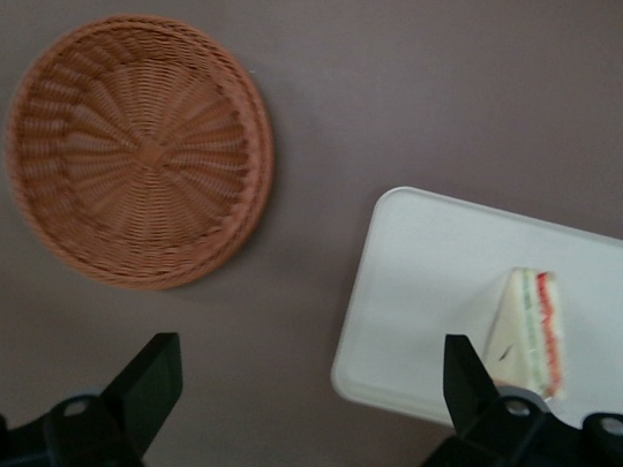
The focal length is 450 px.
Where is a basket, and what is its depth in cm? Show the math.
Location: (140, 132)
Endpoints: (140, 16), (140, 288)
Span in pixels = 288 − 16 = 272 px
Physical span ≈ 28.8 cm
Depth = focal length × physical span / span in pixels = 450 × 28.8 / 272 = 47.6 cm
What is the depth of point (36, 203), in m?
0.49
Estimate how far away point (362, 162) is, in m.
0.53
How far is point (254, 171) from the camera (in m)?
0.49
